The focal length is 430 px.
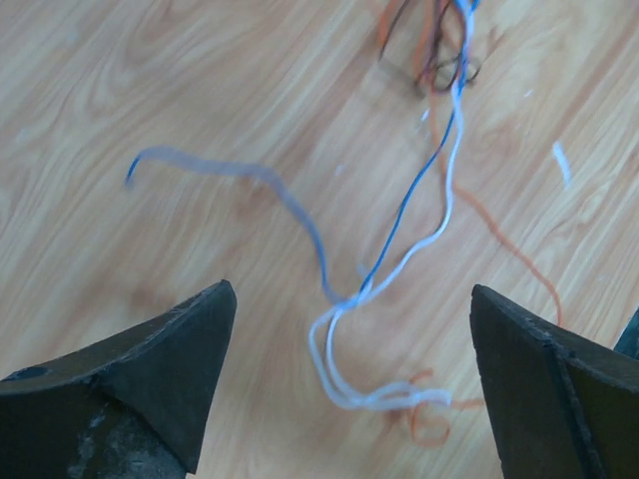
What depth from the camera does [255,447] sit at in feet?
0.880

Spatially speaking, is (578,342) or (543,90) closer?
(578,342)

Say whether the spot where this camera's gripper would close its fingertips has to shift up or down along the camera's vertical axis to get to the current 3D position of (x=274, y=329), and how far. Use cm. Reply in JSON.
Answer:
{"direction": "down", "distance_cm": 3.7}

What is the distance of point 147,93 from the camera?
0.874 ft

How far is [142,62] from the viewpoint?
266 mm

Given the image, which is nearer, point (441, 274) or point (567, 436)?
point (567, 436)

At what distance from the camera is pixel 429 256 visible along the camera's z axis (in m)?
0.282

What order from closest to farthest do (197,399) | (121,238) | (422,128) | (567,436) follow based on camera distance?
(567,436)
(197,399)
(121,238)
(422,128)

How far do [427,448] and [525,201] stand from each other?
0.594 feet

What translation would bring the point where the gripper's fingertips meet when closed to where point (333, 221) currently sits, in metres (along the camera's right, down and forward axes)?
(-0.001, -0.031, 0.128)

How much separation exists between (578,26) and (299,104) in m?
0.213

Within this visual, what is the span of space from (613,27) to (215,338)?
0.353 m

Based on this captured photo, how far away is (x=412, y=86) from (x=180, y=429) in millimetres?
250

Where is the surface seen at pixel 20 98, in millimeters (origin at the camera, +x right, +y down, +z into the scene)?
(-170, -81, 259)

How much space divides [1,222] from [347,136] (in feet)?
0.679

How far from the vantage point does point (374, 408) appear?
10.88 inches

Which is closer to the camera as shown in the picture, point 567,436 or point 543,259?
point 567,436

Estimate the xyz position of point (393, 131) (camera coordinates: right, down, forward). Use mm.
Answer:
(49, -71, 281)

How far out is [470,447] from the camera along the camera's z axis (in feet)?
0.926

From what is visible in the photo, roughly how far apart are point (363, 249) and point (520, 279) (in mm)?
113

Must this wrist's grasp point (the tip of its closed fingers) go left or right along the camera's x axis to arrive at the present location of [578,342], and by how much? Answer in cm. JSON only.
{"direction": "right", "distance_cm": 4.7}

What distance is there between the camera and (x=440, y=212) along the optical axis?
0.284 m

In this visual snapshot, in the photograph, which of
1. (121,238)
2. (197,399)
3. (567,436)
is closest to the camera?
(567,436)

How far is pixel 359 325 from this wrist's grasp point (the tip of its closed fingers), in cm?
13.4

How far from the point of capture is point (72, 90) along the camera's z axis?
0.262 m

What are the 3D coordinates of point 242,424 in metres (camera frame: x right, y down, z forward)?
(-0.047, 0.114, 0.268)

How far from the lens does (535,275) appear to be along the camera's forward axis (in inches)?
11.40
